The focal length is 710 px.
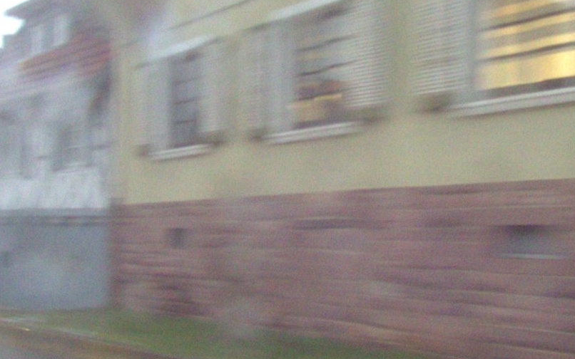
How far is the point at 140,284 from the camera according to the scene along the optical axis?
11992mm

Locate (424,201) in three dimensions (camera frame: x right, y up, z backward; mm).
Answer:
(1510, -242, -7820)

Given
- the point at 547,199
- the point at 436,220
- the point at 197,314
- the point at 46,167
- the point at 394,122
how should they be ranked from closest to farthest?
the point at 547,199
the point at 436,220
the point at 394,122
the point at 197,314
the point at 46,167

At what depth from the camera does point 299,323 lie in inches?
359

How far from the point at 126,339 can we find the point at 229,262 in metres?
2.09

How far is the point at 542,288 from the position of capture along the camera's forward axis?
674 centimetres

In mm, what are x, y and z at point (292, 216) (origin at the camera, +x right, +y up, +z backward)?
(63, -484, -9349)

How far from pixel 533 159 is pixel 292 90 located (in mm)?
3873

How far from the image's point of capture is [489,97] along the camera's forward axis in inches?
287

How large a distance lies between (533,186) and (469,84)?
4.24 ft

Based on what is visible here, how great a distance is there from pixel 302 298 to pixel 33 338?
361cm

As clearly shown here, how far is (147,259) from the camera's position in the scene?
11.9 meters

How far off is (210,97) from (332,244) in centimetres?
327

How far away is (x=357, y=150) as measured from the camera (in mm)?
8617

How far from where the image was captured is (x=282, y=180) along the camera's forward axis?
9564 millimetres

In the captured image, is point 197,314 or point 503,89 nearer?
point 503,89

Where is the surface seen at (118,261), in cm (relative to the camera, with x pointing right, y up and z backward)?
(-300, -141, -1256)

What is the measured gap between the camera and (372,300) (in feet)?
27.1

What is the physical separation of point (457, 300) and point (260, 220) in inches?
129

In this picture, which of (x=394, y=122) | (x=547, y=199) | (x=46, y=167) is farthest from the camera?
(x=46, y=167)

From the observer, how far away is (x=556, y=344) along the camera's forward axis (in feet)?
21.6

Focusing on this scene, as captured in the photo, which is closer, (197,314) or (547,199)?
(547,199)

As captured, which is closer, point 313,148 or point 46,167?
point 313,148
